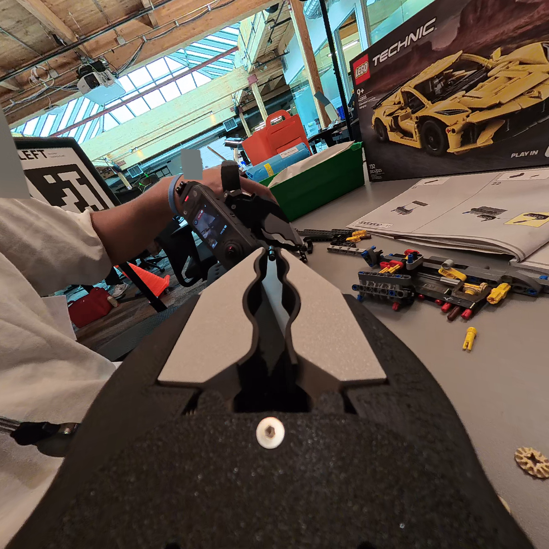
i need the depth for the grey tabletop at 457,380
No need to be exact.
roughly 16 cm
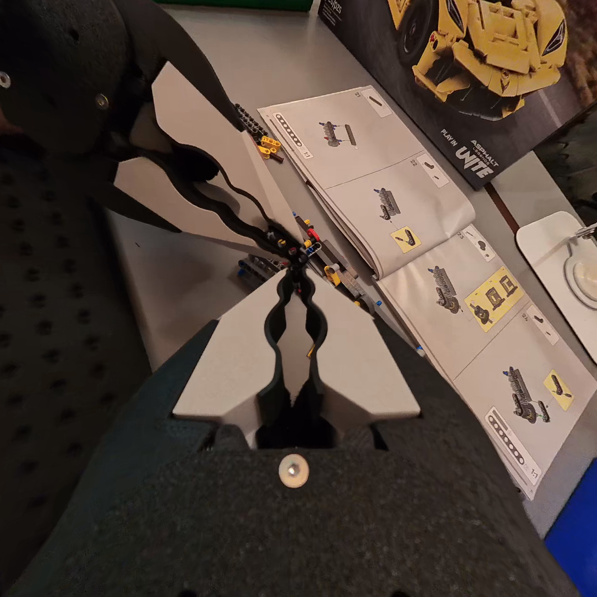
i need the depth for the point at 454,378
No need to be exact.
roughly 27 cm
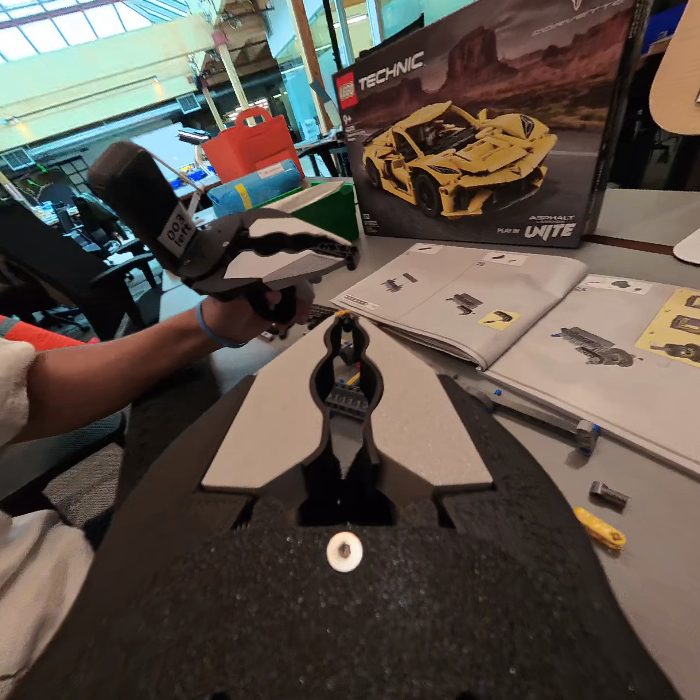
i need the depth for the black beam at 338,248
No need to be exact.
roughly 21 cm
